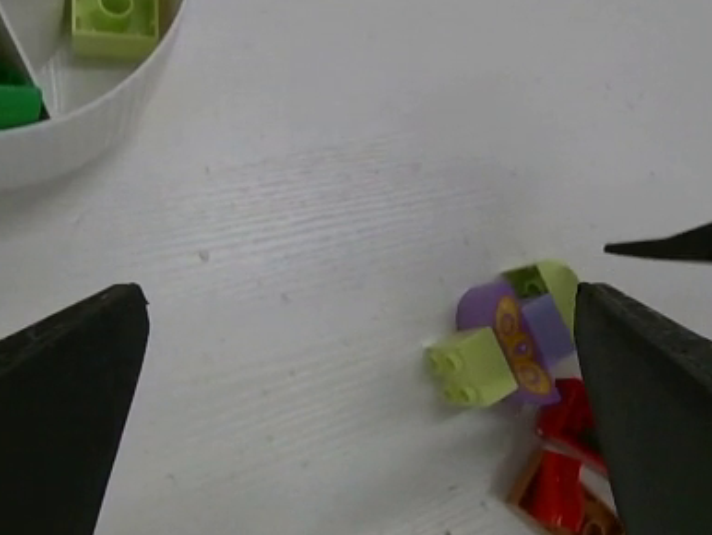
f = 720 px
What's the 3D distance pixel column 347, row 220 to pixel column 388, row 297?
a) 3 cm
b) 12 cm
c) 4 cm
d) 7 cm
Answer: c
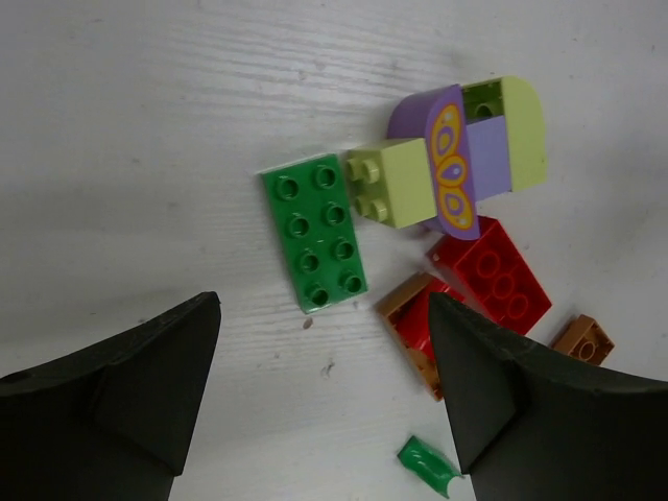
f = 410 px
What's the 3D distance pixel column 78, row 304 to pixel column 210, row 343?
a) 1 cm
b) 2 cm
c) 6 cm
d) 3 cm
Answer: c
